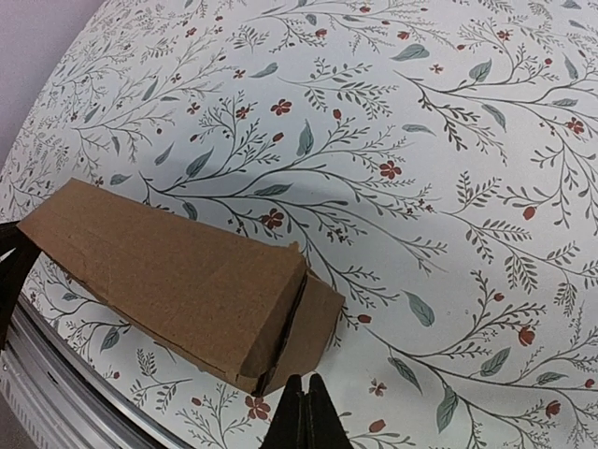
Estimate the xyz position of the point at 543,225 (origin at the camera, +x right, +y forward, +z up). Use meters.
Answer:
(0.161, 0.169, -0.002)

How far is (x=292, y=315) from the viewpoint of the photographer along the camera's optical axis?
0.109 metres

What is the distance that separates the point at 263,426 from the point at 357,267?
12.5cm

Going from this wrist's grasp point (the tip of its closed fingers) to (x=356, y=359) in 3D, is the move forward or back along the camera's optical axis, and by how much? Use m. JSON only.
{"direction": "forward", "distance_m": 0.089}

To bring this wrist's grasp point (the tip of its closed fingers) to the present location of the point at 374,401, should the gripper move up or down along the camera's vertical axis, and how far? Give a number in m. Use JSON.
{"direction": "down", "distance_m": 0.057}

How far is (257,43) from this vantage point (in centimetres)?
28.5

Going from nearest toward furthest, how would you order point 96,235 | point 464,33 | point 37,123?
point 96,235, point 464,33, point 37,123

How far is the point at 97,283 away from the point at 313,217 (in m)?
0.143

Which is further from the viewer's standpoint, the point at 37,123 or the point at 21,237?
the point at 37,123

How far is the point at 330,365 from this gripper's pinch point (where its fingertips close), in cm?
10.0

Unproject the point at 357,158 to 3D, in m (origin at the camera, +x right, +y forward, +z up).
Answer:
(0.040, 0.219, 0.045)

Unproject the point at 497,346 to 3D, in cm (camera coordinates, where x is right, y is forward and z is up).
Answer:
(12.1, 15.9, -7.6)

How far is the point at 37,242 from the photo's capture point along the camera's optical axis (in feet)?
0.428

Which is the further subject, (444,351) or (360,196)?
(360,196)

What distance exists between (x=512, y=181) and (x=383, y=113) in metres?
0.106

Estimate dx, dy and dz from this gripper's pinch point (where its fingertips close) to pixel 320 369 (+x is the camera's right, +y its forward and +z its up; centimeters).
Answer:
(1.1, 9.2, -3.9)

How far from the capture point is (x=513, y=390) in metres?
0.147

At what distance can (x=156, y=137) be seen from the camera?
0.285 meters

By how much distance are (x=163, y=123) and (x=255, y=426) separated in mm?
279

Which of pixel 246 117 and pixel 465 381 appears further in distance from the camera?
pixel 246 117

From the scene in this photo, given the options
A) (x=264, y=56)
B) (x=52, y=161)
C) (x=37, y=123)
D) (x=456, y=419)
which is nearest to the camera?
(x=456, y=419)

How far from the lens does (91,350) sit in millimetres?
239

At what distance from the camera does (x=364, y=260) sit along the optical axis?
19.8cm

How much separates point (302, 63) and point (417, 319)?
0.227 metres

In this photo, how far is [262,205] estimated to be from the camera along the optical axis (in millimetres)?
230

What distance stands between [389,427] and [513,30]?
0.341m

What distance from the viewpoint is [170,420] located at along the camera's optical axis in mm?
200
